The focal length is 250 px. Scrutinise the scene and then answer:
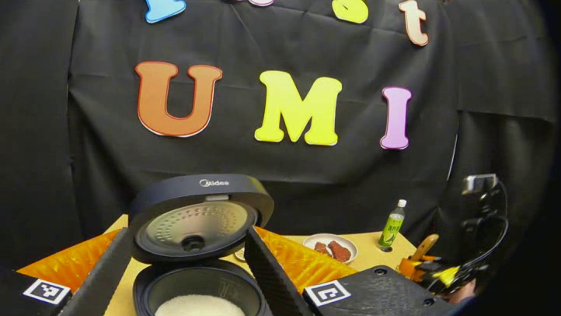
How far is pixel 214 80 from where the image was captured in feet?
2.746

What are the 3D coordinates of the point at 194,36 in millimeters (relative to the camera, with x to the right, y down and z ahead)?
(-294, -514, 778)

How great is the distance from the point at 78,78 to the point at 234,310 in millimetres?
1000

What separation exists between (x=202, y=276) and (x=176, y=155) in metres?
0.564

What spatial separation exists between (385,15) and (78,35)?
131.5 centimetres

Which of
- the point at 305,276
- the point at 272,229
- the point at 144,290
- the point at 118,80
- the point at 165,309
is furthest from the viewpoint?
the point at 272,229

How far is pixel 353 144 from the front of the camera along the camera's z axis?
97.2cm

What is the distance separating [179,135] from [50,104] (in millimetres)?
509

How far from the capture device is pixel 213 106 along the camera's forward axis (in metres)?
0.856

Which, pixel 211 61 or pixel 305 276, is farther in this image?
pixel 211 61

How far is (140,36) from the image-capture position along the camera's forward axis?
28.24 inches

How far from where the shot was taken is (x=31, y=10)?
13.21 inches

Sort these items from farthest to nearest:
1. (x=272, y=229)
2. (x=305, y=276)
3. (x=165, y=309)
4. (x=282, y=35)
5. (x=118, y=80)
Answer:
(x=272, y=229) > (x=282, y=35) > (x=118, y=80) > (x=165, y=309) > (x=305, y=276)

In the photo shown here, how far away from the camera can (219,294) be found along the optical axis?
44.2 centimetres

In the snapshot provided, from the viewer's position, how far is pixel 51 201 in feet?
2.008

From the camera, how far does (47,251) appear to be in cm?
58.1

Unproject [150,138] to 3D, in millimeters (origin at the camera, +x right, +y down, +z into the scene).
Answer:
(-469, -75, 808)

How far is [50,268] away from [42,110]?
852 mm

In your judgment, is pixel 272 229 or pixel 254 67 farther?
pixel 272 229

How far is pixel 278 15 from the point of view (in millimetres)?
828

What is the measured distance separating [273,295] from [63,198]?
39.38 inches

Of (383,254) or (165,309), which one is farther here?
(383,254)

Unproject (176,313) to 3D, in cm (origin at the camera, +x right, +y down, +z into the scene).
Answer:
(-15.8, 35.1, 36.3)
